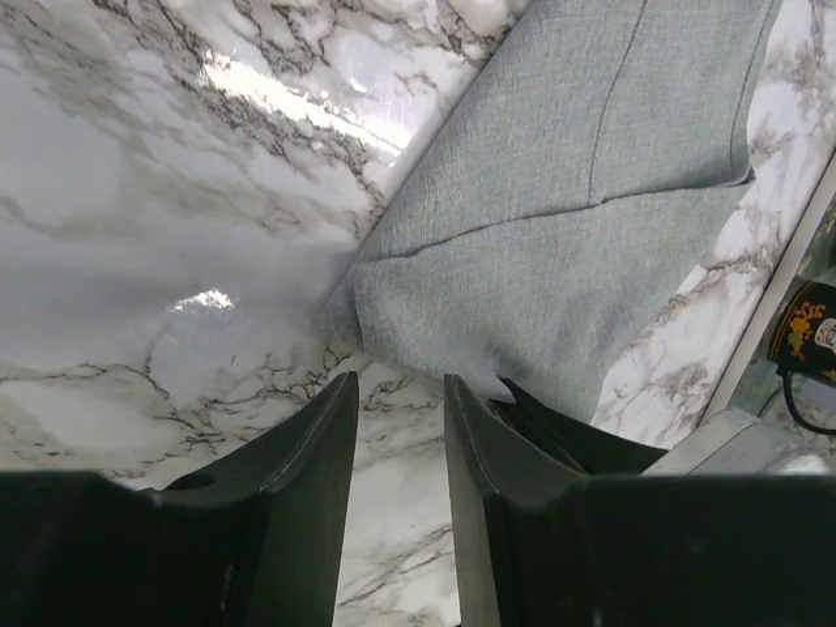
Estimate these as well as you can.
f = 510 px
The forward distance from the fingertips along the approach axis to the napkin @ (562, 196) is 131 millimeters.
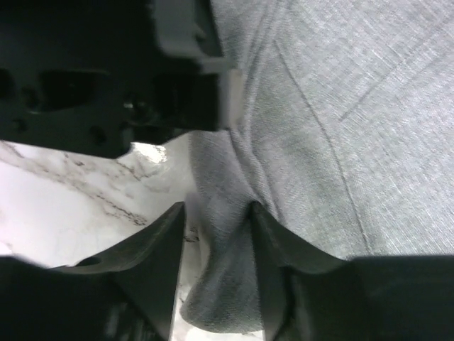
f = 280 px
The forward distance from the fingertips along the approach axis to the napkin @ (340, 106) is 38 millimeters.
